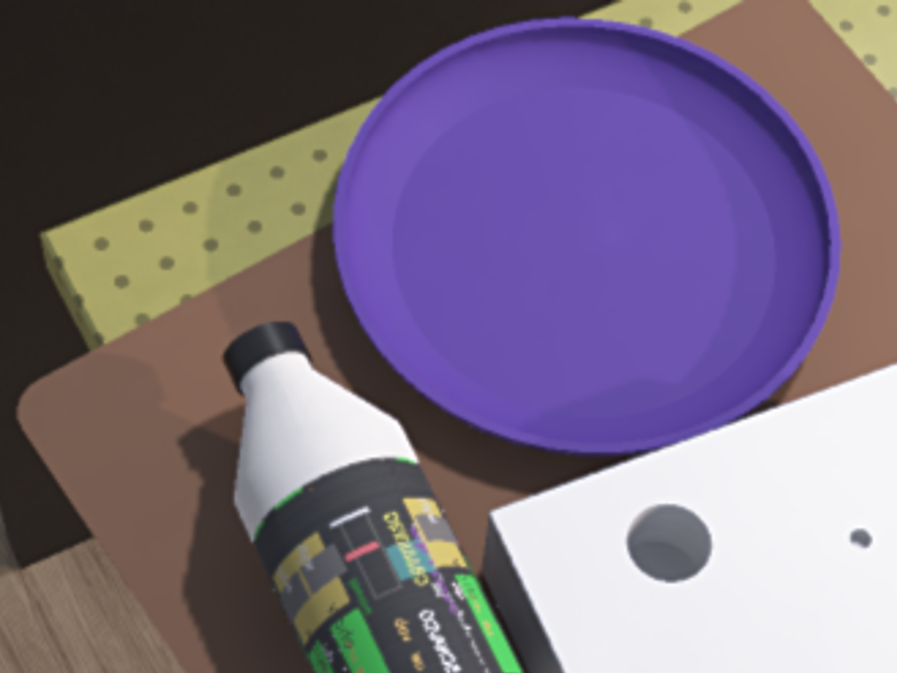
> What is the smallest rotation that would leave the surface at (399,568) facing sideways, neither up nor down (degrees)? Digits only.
83
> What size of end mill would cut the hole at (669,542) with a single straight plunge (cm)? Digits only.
3.1
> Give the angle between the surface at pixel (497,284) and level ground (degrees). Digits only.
0
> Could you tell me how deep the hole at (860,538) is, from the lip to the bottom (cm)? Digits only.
0.6
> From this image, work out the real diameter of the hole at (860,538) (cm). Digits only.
0.8
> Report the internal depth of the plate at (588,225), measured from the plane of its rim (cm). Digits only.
1.6
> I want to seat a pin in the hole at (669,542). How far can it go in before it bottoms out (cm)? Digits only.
3.3
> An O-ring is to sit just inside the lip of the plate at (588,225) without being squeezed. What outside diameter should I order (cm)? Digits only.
19.0
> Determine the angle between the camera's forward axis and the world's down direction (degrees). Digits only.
30
